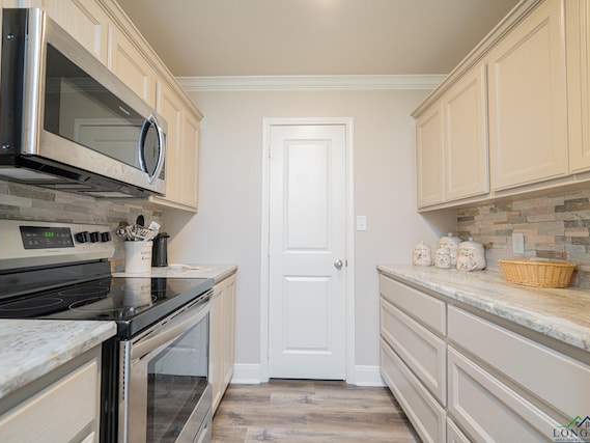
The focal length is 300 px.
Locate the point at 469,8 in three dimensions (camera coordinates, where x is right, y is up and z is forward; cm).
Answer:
(98, 119, 169)

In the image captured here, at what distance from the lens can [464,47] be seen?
2.05m

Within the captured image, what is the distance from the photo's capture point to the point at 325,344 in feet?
7.74

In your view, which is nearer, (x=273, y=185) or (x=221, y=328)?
(x=221, y=328)

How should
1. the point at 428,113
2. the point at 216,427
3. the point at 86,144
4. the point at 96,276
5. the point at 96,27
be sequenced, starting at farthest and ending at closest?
1. the point at 428,113
2. the point at 216,427
3. the point at 96,276
4. the point at 96,27
5. the point at 86,144

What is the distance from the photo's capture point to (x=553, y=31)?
3.73ft

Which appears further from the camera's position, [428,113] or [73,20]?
[428,113]

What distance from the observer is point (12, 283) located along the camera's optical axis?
1.06 m

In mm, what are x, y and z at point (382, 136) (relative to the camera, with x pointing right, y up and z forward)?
(709, 693, 2448)

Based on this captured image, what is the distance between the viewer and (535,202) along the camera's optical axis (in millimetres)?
1616

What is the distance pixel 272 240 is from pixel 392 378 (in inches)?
51.1

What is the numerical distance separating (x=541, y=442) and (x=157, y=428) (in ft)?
3.63

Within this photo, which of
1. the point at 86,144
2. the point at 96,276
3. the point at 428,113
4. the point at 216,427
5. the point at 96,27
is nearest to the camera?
the point at 86,144

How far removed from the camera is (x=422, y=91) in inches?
96.4

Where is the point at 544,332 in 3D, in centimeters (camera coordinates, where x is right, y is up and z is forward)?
(64, -29, 78)

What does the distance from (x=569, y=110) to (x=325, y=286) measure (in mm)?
1760

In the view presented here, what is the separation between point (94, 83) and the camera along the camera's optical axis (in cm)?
107

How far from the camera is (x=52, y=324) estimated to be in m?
0.72

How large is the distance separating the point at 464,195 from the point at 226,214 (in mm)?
1685

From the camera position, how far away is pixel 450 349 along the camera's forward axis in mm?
1267

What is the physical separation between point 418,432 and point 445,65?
2.44 m

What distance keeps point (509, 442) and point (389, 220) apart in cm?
165

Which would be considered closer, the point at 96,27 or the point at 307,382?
the point at 96,27
